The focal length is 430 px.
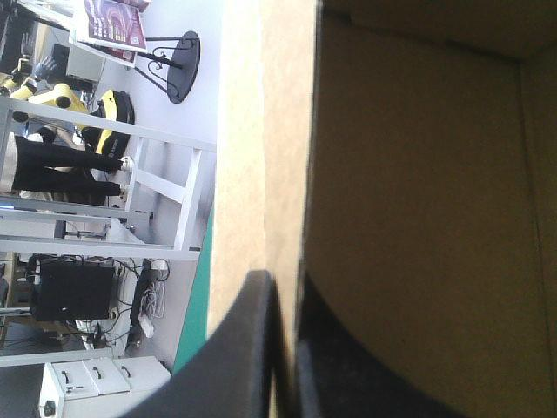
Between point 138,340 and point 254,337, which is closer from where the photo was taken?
point 254,337

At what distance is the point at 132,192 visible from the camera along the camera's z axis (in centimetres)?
296.3

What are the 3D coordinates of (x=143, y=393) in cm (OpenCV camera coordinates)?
(-61.3, 95.6, 201.8)

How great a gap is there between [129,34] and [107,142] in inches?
37.93

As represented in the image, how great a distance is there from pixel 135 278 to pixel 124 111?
153.9 centimetres

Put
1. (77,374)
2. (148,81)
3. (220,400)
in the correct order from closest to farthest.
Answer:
(220,400) → (77,374) → (148,81)

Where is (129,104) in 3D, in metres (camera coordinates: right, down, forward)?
(-1.221, -0.698, 3.615)

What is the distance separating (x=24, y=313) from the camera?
9.648 ft

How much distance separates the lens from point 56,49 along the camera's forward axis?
3.972 m

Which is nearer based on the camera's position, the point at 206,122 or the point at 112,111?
the point at 206,122

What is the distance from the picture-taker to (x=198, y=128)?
251.3 cm

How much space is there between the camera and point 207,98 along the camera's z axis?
97.88 inches

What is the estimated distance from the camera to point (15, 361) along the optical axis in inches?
94.25

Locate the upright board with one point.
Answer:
[410,218]

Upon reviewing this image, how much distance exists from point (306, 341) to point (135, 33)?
3.290m

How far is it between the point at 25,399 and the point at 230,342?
3.476 m

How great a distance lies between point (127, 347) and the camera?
276.8 centimetres

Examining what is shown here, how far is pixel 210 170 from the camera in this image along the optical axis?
2233 mm
